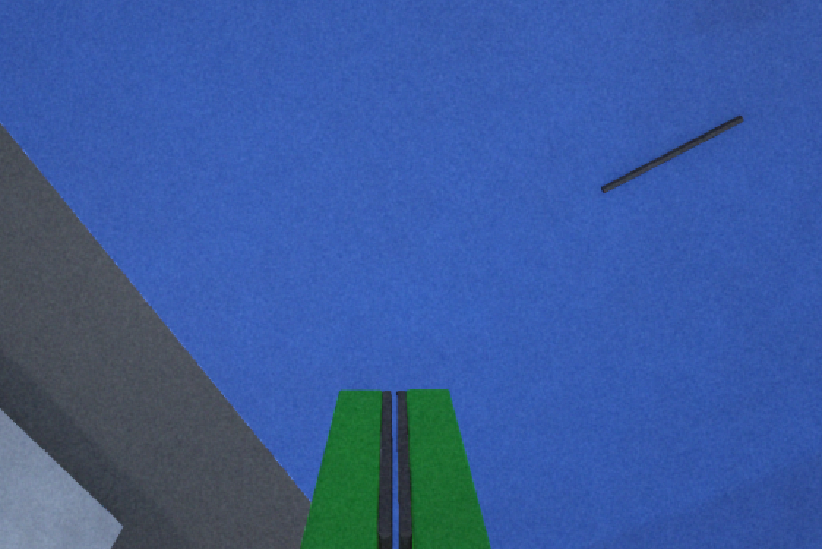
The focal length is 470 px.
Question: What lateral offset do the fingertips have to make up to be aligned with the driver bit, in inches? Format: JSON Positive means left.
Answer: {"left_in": -4.5}

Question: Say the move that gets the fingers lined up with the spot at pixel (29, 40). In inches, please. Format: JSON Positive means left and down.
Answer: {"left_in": 5.3, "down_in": -3.2}

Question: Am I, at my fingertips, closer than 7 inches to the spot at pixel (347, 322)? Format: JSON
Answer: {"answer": true}

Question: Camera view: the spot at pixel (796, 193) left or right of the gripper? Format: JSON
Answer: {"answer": "right"}

